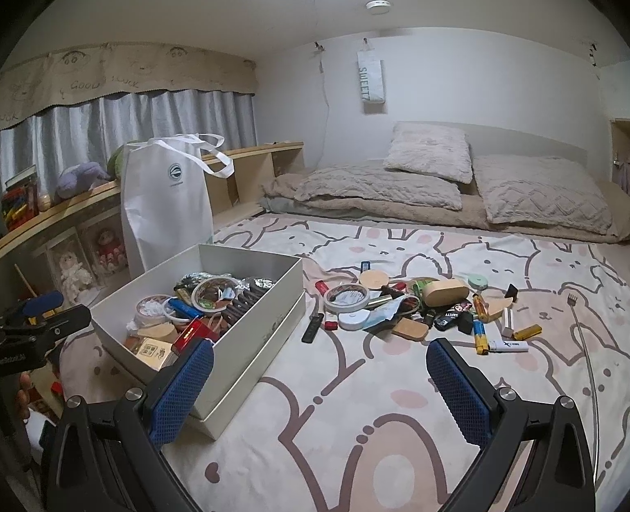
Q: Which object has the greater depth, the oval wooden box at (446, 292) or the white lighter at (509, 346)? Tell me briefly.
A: Farther: the oval wooden box
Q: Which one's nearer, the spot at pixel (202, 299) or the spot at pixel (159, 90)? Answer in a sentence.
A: The spot at pixel (202, 299) sits closer.
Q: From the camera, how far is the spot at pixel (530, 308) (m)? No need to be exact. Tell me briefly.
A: Around 0.37 meters.
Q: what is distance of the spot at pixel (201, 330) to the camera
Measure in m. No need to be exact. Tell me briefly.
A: 0.30 meters, roughly.
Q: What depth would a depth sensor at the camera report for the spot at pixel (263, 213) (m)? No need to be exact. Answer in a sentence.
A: I'd estimate 1.13 meters.
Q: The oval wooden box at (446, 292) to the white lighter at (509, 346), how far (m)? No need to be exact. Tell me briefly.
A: Looks like 0.15 meters.
